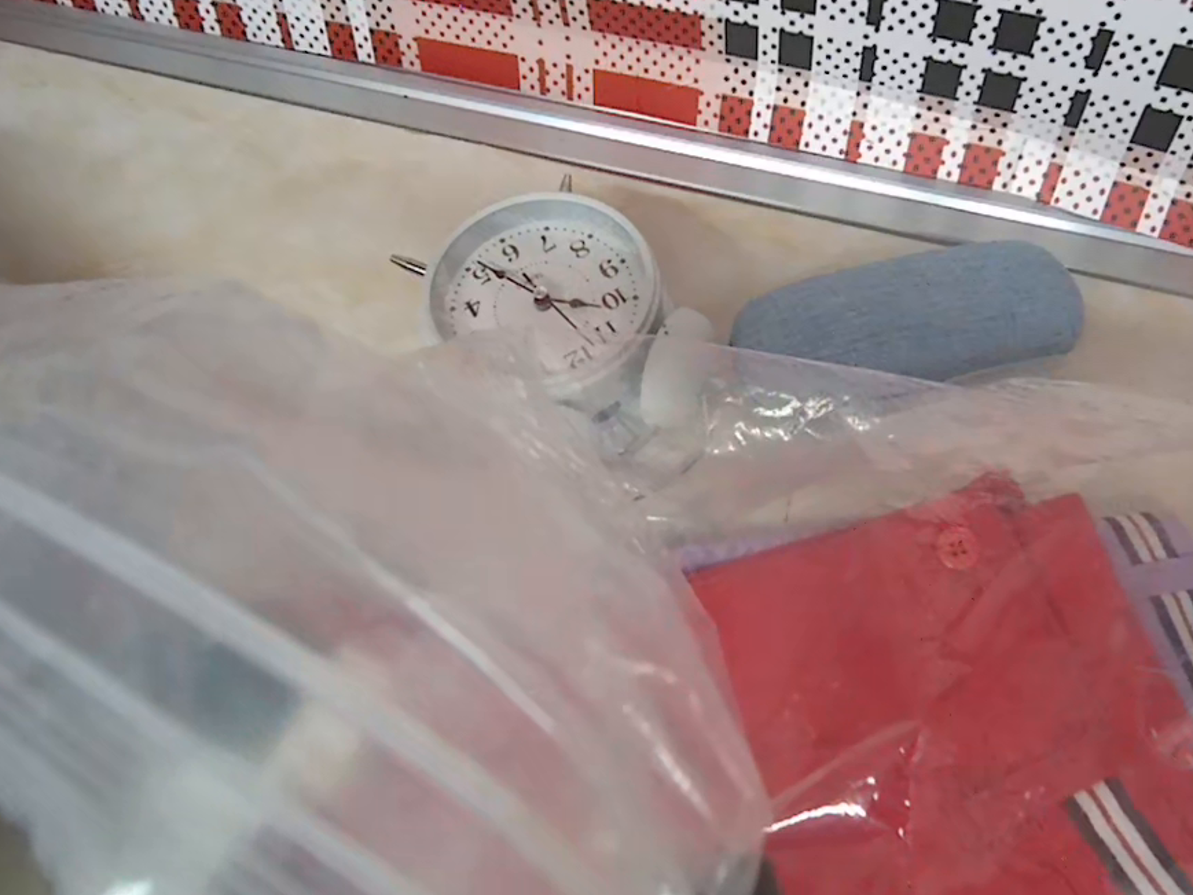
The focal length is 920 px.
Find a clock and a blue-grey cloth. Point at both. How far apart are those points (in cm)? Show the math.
Clock: at (543, 272), depth ≈ 42.2 cm
Blue-grey cloth: at (946, 312), depth ≈ 45.7 cm
Gap across the image ≈ 19.4 cm
Depth gap = 45.7 - 42.2 = 3.5 cm
Straight-line distance = √(gap across the image² + depth gap²) = √(19.4² + 3.5²) = 19.7 cm
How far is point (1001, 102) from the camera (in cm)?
48.2
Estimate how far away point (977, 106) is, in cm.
48.8
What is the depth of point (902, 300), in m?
0.457
